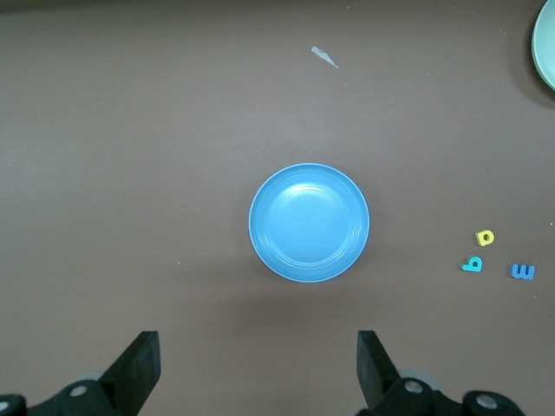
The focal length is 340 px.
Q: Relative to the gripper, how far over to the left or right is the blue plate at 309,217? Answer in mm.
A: 58 mm to the right
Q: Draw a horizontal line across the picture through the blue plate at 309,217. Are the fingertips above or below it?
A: below
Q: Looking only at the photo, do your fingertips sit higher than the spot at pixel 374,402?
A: yes
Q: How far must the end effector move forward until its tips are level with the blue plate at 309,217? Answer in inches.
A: approx. 16.1 in
